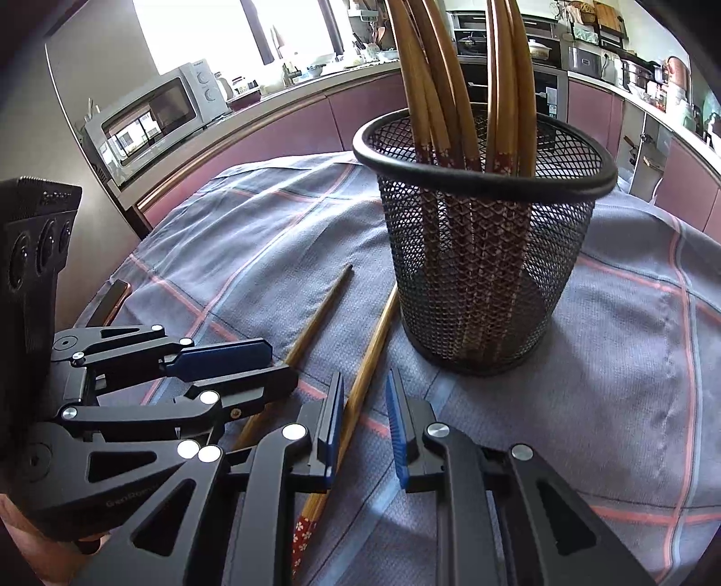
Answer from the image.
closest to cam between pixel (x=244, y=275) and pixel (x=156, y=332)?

pixel (x=156, y=332)

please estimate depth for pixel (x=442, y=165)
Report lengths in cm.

9.8 centimetres

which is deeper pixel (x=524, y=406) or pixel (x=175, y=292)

pixel (x=175, y=292)

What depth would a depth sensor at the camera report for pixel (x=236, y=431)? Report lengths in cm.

12.5 centimetres

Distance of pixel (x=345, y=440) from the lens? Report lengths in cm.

11.1 centimetres

